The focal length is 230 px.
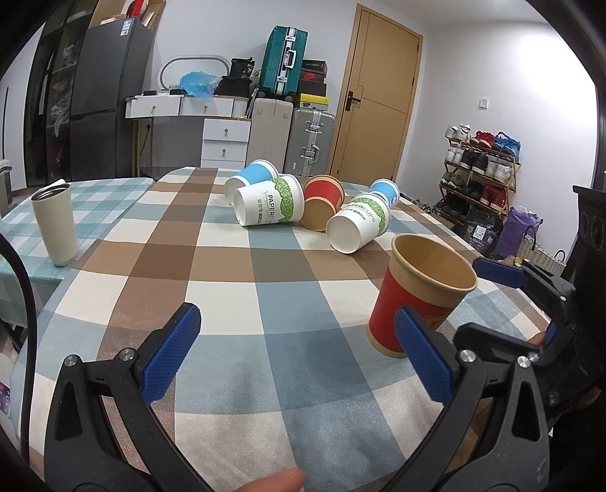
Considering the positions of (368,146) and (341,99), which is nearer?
(341,99)

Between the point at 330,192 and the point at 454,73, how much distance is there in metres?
2.618

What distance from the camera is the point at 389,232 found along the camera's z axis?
405 millimetres

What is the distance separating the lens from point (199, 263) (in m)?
0.231

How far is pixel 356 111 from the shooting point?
6.936 feet

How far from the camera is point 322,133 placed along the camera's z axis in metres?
1.666

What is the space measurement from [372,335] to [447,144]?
243.9 cm

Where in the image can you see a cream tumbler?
(55, 225)

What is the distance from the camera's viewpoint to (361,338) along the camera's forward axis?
18.1cm

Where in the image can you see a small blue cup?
(384, 191)

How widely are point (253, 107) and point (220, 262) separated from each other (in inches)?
62.65

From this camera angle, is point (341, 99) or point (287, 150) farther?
point (341, 99)

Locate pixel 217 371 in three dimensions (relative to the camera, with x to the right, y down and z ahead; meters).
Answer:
(-0.054, 0.089, 0.133)

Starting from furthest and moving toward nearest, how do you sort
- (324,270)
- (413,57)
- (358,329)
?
1. (413,57)
2. (324,270)
3. (358,329)

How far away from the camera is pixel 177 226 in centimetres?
28.8

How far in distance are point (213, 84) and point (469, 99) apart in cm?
230.2

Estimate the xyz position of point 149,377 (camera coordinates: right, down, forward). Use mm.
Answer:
(-53, 49, 59)

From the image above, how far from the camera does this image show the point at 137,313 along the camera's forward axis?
15.3 centimetres

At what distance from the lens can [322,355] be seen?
161 millimetres
